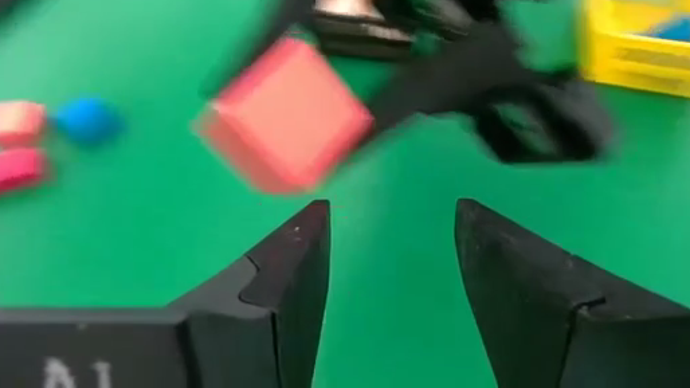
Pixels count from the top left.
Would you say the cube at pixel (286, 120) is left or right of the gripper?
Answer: left
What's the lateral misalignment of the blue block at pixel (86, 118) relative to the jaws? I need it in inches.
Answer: 8 inches left
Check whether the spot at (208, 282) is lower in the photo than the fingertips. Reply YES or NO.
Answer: YES
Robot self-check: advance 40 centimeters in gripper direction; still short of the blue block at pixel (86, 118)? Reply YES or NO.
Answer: NO
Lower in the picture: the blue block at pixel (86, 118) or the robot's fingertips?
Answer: the robot's fingertips
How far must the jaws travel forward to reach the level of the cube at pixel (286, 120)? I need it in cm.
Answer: approx. 1 centimeter
